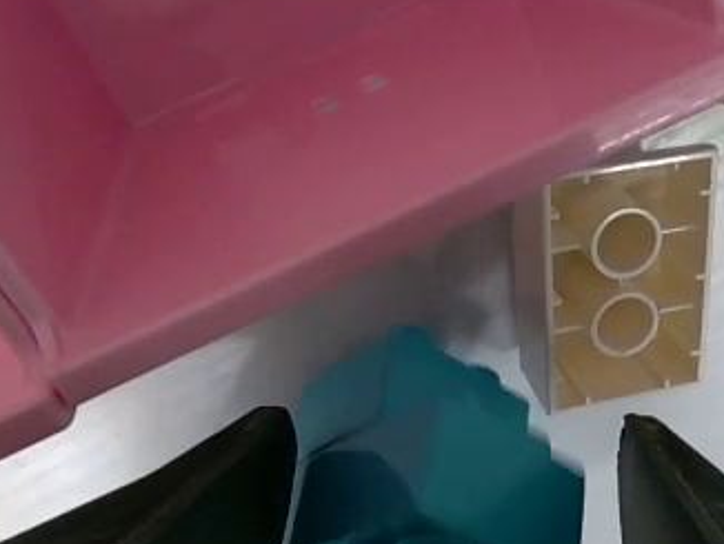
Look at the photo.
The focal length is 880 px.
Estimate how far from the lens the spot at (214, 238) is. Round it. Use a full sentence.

The estimated depth of the spot at (214, 238) from the camera is 4 inches.

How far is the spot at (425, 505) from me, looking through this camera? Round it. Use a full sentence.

The picture puts the spot at (425, 505) at a depth of 5 inches.

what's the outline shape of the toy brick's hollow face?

rectangular

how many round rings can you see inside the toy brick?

two

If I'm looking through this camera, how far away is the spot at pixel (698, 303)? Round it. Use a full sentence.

Measured from the camera, the spot at pixel (698, 303) is 6 inches away.

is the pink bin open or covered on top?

It's open, with no lid on it.

